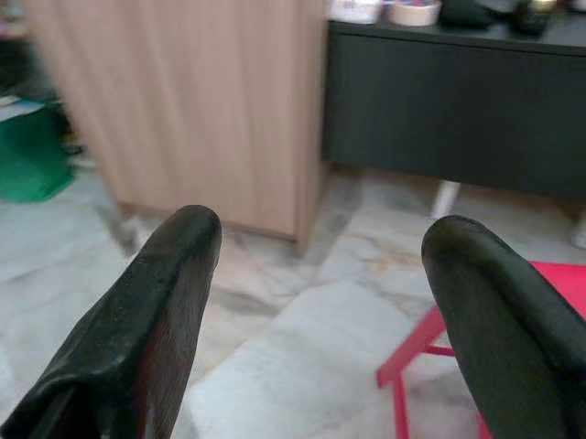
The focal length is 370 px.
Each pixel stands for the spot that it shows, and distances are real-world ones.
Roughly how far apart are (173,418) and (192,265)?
0.030 metres

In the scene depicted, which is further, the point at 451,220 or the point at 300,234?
the point at 300,234

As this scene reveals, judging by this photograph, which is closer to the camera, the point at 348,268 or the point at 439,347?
the point at 439,347

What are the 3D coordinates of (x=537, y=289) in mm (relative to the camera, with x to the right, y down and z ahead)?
(43, 12, 65)

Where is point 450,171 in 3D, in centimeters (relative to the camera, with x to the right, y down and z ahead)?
(37.5, -12.1, 90.7)

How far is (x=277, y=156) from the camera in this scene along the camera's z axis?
2.628ft

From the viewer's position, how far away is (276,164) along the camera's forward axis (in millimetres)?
816

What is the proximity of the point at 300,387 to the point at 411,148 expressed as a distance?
59.7cm

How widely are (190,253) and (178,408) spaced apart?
3.2 cm

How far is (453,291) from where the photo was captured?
0.088 meters

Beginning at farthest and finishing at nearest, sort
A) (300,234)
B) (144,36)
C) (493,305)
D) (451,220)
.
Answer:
(300,234)
(144,36)
(451,220)
(493,305)

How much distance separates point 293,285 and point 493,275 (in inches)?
35.35

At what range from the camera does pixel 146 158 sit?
2.966 ft

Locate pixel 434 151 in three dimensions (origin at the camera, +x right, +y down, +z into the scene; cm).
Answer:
(32.8, -16.5, 88.3)

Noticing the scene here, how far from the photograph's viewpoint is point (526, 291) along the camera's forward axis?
6.6 cm

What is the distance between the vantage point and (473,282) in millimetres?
78

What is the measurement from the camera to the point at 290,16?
589 millimetres

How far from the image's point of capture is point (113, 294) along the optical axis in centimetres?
6.3

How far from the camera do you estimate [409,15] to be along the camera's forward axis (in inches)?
29.14

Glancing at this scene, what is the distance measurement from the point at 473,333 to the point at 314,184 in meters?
0.886

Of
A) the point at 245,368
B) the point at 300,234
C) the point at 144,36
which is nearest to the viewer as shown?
the point at 144,36

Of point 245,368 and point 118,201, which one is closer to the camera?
point 245,368

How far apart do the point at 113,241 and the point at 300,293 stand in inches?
21.96
